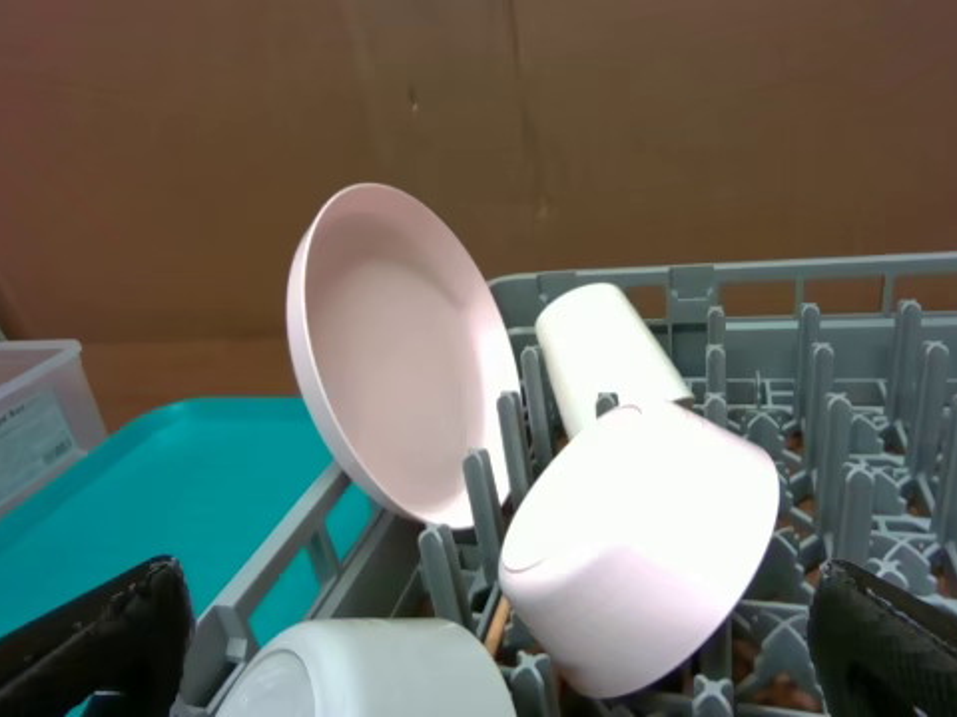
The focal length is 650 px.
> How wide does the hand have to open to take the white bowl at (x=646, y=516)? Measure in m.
0.102
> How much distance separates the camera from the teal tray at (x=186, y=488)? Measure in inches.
18.9
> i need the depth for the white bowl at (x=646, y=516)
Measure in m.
0.208
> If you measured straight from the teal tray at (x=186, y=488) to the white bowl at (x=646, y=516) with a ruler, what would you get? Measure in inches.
15.5
